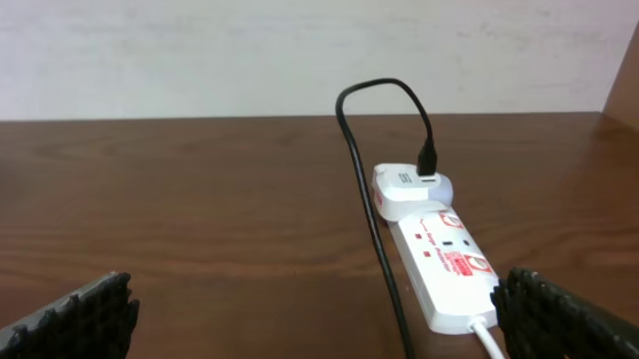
Pixel x=609, y=195 is at a depth of 43.6 centimetres.
Pixel x=507, y=146 is at a depth of 53.9 centimetres.
Pixel x=288, y=218 is at a depth of 38.3 centimetres.
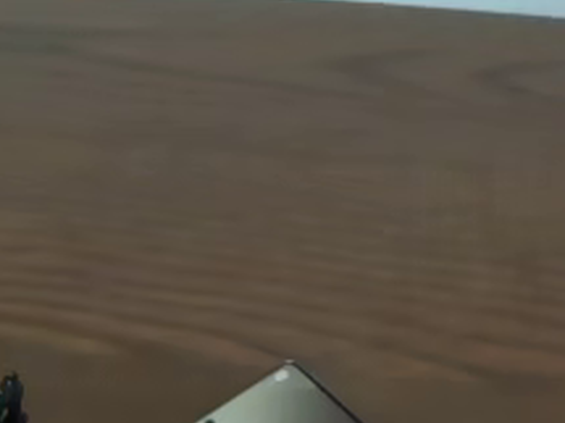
Pixel x=482, y=243 is at a depth of 38.5 centimetres.
Pixel x=445, y=248 is at a depth of 38.1 centimetres.
Pixel x=248, y=174 is at a depth of 42.9 centimetres.
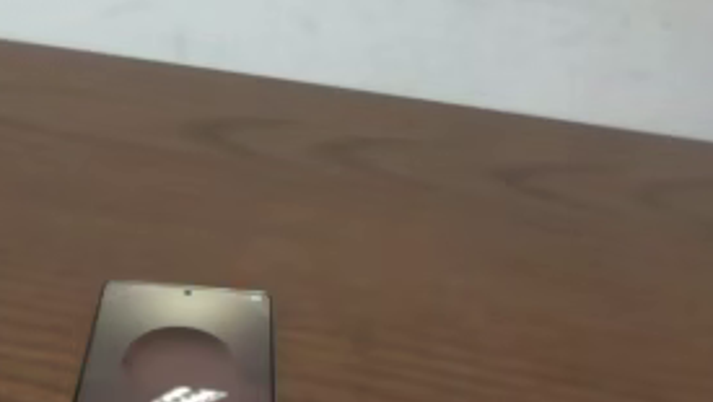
Pixel x=602, y=102 is at a depth of 64.4 centimetres.
Pixel x=535, y=16 is at a depth of 60.3 centimetres.
Pixel x=465, y=268 is at a depth of 44.9 centimetres.
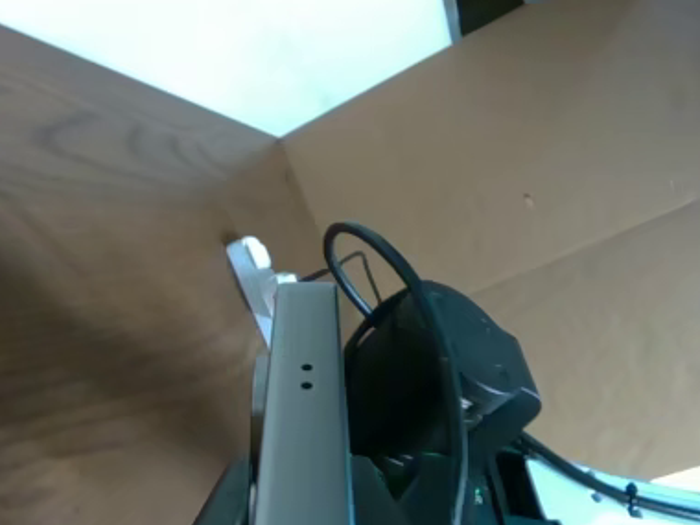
Pixel x=216, y=406 is at a depth of 54.6 centimetres.
Pixel x=304, y=105 is at a depth of 103.8 centimetres.
Pixel x=621, y=19 is at a depth of 97.8 centimetres.
